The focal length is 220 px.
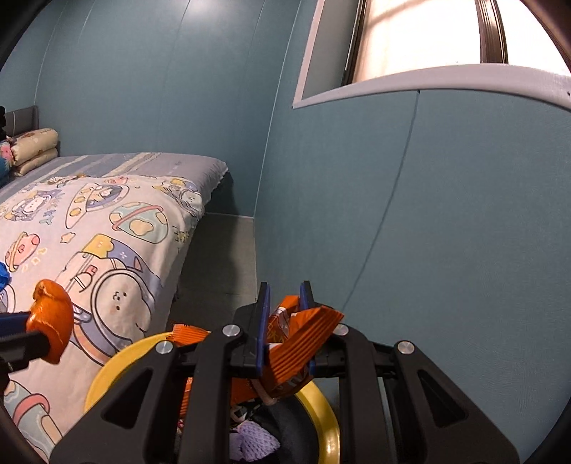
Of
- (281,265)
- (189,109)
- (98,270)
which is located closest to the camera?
(98,270)

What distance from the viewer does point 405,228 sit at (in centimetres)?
17.0

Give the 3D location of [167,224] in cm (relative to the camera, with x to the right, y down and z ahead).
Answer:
(-32.3, -2.1, 53.8)

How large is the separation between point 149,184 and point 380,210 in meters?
0.773

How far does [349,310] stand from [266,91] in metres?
1.563

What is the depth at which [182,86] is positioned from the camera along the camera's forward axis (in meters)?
1.209

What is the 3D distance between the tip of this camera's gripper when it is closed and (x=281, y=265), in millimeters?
517

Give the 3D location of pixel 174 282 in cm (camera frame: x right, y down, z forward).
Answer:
(-30.4, 13.8, 53.4)

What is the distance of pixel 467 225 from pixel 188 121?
5.576ft

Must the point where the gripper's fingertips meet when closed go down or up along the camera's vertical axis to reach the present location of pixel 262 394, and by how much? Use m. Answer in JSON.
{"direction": "down", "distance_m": 0.040}

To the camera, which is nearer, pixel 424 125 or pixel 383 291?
pixel 424 125

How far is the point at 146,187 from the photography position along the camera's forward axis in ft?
2.070

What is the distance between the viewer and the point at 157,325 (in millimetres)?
392

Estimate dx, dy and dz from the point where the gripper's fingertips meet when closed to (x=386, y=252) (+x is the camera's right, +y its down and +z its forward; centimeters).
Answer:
(9.5, -1.7, 6.3)

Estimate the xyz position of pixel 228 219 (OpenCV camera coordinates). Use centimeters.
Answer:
(-44.9, -10.0, 169.2)

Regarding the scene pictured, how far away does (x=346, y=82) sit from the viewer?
650 millimetres

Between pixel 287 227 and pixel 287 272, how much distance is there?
0.136 meters

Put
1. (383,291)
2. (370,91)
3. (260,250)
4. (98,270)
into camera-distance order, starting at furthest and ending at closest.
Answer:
(260,250), (98,270), (370,91), (383,291)

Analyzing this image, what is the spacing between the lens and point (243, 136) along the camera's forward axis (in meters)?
1.474

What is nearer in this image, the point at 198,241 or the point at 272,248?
the point at 272,248

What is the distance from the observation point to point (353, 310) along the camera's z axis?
0.236 meters

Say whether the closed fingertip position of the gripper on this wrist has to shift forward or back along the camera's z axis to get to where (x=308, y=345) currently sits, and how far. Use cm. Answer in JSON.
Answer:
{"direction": "back", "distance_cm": 5.8}

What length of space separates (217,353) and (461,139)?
188 mm

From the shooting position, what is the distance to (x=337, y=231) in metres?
0.306

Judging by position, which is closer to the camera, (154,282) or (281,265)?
(154,282)

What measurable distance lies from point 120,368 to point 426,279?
314mm

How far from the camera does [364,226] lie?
238 millimetres
